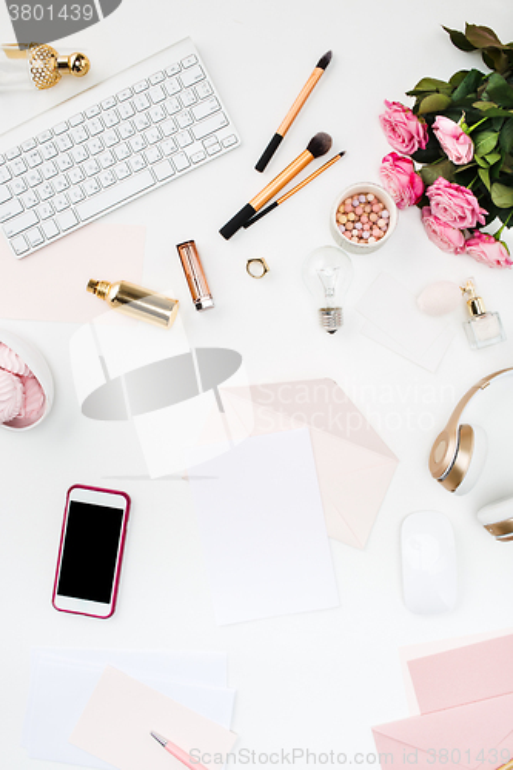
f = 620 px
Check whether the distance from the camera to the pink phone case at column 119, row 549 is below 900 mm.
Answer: Yes.
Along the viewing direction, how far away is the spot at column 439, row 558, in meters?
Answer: 0.683 m.
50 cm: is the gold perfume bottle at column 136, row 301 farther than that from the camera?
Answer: Yes.
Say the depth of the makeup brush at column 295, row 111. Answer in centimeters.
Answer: 68.5 cm.
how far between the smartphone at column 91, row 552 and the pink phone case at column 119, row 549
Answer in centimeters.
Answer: 3.0 cm.
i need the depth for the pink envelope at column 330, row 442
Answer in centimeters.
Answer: 69.8 cm.
